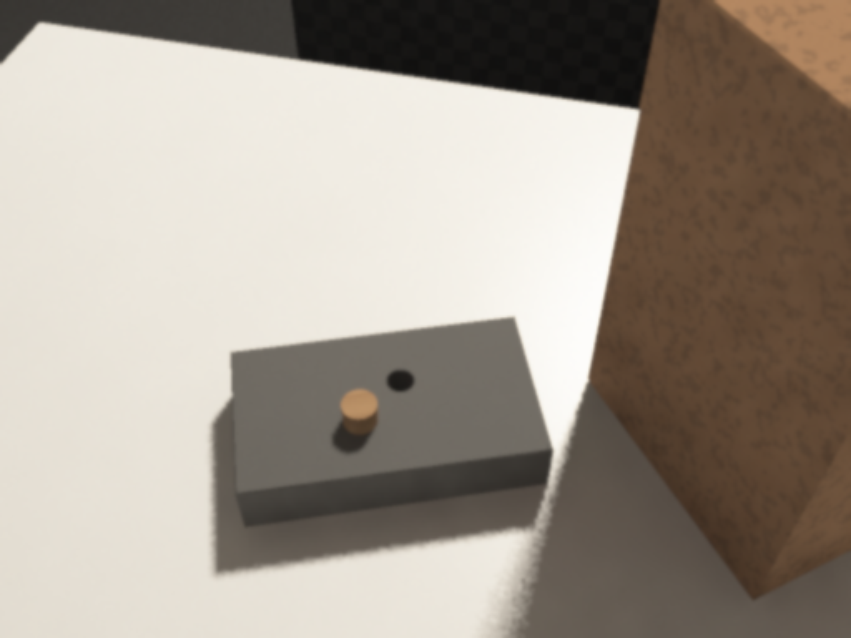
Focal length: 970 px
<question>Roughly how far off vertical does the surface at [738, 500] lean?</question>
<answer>0 degrees</answer>
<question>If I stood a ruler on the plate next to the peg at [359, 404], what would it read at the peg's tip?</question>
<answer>0.8 centimetres</answer>
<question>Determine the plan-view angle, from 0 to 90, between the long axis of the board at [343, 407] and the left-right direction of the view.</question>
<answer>9 degrees</answer>
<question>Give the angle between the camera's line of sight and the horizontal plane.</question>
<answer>49 degrees</answer>
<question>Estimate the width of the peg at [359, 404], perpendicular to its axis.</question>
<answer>1.1 centimetres</answer>
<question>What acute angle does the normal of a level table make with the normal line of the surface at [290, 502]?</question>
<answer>90 degrees</answer>
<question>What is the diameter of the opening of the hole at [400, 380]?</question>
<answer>0.9 centimetres</answer>
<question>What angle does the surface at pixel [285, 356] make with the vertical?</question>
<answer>90 degrees</answer>
